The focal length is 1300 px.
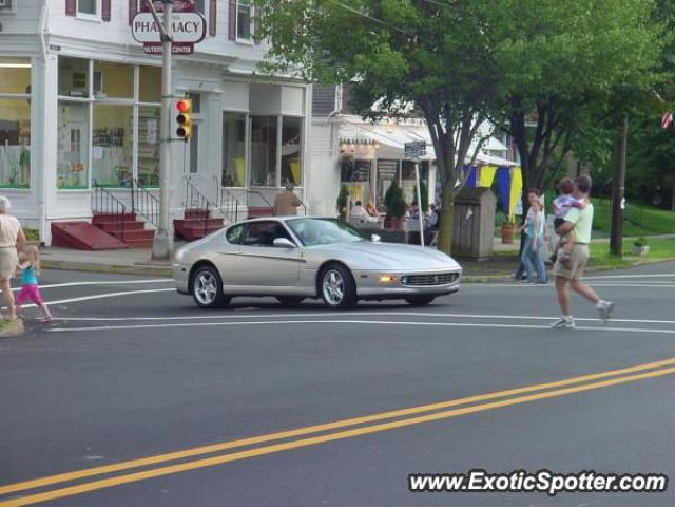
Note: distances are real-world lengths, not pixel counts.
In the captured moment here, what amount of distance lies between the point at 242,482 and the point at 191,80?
2843 cm

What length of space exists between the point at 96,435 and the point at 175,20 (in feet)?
65.5

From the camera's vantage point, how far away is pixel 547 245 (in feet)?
101

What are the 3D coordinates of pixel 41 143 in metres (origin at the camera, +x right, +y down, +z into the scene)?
(-7.02, -2.61, 30.83)

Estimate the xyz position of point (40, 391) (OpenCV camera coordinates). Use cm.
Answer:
(-257, 119, 1126)

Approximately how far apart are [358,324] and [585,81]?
48.7 feet

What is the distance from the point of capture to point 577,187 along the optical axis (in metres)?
15.9

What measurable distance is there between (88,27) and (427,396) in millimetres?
23186

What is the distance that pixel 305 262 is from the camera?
62.2 ft

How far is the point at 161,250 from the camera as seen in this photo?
28312 mm

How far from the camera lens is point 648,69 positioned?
32.8 m

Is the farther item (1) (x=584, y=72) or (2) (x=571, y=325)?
(1) (x=584, y=72)

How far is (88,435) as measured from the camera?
9148mm

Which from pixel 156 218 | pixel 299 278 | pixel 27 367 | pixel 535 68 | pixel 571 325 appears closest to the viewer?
pixel 27 367

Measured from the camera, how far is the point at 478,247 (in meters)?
33.0

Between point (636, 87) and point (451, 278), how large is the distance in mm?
14926

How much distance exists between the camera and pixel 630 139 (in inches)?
2325

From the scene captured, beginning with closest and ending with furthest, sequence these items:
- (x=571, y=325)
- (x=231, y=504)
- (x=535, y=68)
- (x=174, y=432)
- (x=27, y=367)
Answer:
(x=231, y=504) < (x=174, y=432) < (x=27, y=367) < (x=571, y=325) < (x=535, y=68)

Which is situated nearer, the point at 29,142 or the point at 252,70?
the point at 29,142

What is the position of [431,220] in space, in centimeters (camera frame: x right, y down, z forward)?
(259, -91, 3569)

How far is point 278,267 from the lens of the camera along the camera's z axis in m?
19.4

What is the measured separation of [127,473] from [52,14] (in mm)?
24423

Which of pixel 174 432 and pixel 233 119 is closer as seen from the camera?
pixel 174 432
